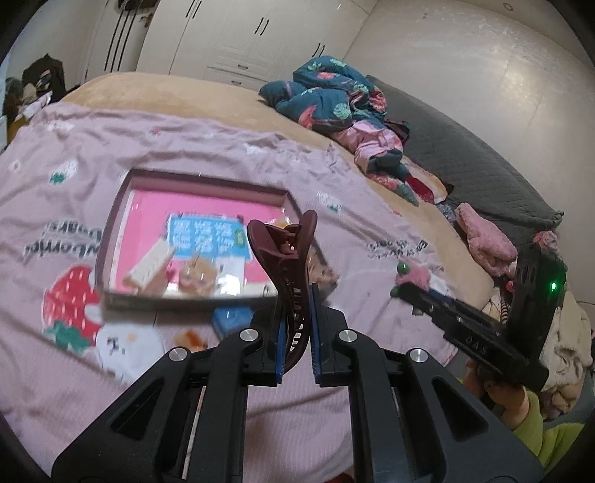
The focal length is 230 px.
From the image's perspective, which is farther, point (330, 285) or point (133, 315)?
point (330, 285)

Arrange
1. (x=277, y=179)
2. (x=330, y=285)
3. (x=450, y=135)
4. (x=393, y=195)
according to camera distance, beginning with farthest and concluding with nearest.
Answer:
(x=450, y=135), (x=393, y=195), (x=277, y=179), (x=330, y=285)

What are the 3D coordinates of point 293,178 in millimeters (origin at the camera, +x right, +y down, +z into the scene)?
(-9, -140, 538)

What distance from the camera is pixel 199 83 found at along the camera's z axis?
112.4 cm

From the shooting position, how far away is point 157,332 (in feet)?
0.623

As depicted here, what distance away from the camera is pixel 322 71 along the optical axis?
1185 millimetres

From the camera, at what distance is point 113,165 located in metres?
0.299

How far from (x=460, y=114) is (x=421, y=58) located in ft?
2.579

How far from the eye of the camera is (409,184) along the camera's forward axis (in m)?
1.253

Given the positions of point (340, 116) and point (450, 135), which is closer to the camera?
point (340, 116)

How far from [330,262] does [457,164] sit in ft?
4.958

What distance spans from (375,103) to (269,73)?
1636mm

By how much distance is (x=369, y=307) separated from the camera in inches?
13.52

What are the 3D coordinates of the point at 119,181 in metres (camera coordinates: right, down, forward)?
(-0.304, -0.094, 0.296)

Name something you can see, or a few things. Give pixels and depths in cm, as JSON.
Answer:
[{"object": "pom-pom", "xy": [416, 277], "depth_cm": 19.3}, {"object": "shallow box", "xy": [111, 237], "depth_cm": 21.6}]

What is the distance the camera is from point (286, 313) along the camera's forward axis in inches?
3.64

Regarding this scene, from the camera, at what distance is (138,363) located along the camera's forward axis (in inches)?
6.09

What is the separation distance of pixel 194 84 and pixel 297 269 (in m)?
1.492
